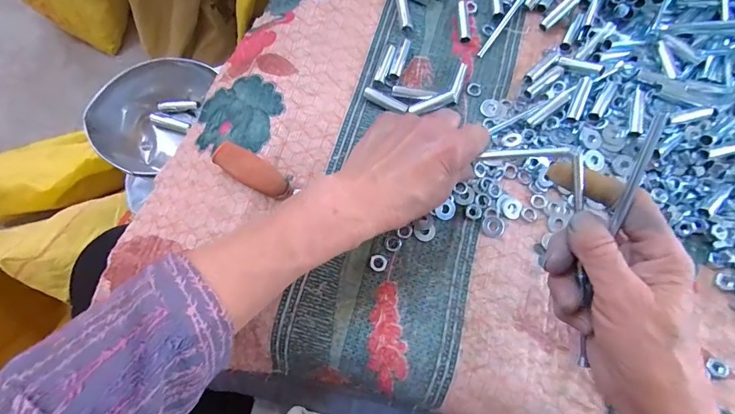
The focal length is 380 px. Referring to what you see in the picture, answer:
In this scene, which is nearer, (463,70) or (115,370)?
(115,370)

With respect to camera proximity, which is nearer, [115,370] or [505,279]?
[115,370]

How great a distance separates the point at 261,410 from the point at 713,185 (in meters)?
0.439

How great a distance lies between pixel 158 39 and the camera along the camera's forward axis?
790 millimetres

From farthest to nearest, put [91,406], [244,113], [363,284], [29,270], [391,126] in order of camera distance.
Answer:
[29,270], [244,113], [363,284], [391,126], [91,406]

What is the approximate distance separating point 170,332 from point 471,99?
31.2 centimetres

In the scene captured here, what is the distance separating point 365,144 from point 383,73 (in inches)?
4.32

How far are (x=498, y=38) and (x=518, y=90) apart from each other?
59 mm

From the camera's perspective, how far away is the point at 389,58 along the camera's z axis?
0.364 meters

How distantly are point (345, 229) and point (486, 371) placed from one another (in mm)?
153

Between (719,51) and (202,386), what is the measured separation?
509 mm

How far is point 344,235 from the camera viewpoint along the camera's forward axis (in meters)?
0.253

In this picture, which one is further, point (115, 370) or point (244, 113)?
point (244, 113)

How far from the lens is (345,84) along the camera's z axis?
0.361 meters

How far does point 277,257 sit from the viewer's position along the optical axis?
237mm

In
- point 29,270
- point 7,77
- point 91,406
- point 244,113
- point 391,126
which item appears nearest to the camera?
point 91,406

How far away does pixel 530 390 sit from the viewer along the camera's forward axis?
0.283 metres

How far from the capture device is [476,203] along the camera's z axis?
0.334 metres

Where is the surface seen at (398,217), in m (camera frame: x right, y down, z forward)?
(0.022, 0.007, 0.265)

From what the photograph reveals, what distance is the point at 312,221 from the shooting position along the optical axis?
0.246m

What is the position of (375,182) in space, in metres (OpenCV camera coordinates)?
(0.005, -0.017, 0.263)

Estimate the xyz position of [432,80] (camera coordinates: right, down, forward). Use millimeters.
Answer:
(63, -122, 371)

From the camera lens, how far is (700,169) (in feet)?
1.076
